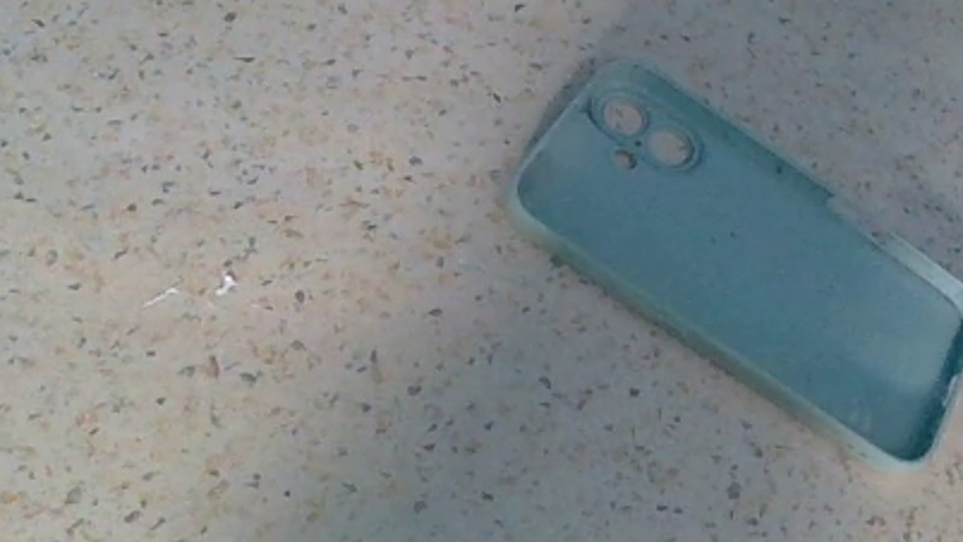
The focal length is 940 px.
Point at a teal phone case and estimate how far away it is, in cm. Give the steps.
Position in the image: (640, 185)
Edge pixels: (548, 123), (953, 398)
Size in pixels = √((953 − 548)² + (398 − 123)²) = 490 px
True size ≈ 15.4 cm
Distance from the camera = focal length × true size / size in pixels = 940 × 15.4 / 490 = 29.5 cm
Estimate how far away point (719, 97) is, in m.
0.325
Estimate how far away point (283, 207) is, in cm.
26.0
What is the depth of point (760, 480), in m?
0.265
